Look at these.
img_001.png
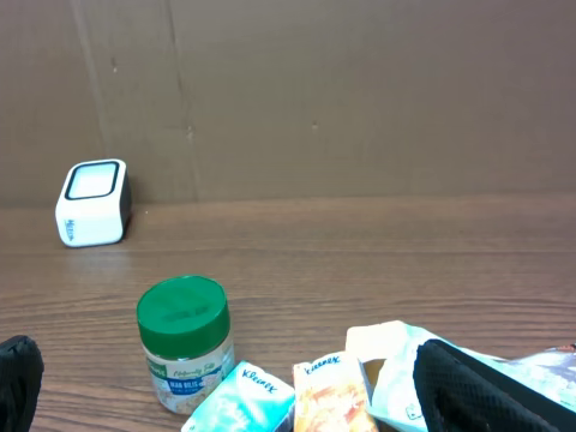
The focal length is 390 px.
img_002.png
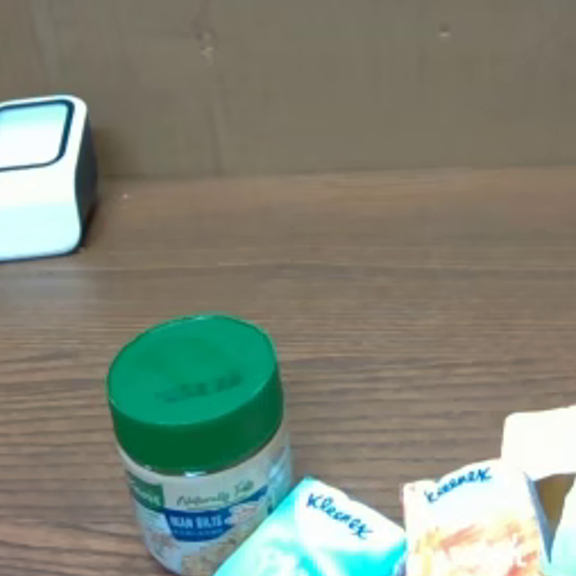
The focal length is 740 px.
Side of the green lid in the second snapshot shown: left.
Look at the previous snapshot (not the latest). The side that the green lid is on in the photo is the left.
